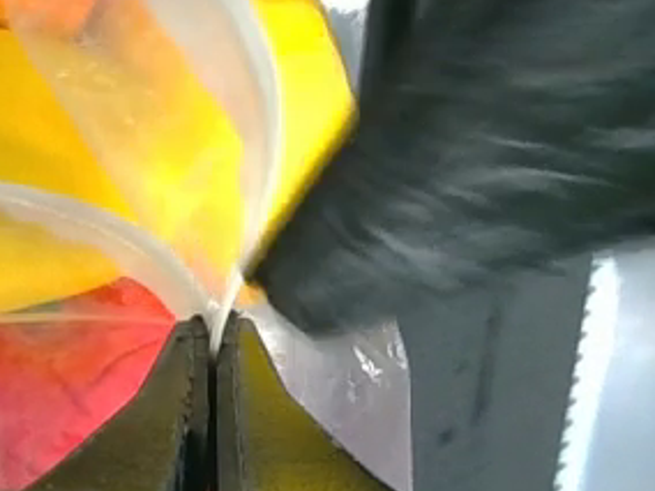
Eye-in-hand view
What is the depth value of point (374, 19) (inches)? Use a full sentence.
The camera is separated from point (374, 19) by 14.1in.

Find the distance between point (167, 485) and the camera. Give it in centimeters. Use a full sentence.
The range from the camera to point (167, 485) is 8.0cm.

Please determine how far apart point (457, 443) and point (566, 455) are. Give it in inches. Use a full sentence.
In the real scene, point (457, 443) and point (566, 455) are separated by 2.6in, point to point.

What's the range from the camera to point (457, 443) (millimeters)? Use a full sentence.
Along the camera's viewing axis, point (457, 443) is 416mm out.

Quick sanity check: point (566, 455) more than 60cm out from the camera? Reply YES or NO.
NO.

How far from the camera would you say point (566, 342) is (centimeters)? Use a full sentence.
Point (566, 342) sits 43.5cm from the camera.

